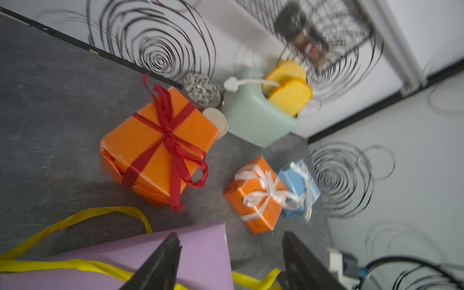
If the gripper sweeps from the far right of the camera view to the far left, does it pass the smaller orange cube @ (260,225) after or before passing its current position?

before

To extend this photo's scene beyond the gripper, continuing away from the looped bow @ (250,171), should I add canvas on the right or left edge?

left

Which side of the dark red bow @ (170,122), right or left in the camera view, faces away from the smaller orange cube @ (260,225)?

left

If this picture were rotated 180 degrees, would the dark red bow @ (170,122) end up to the right or left of the looped bow @ (250,171)?

right

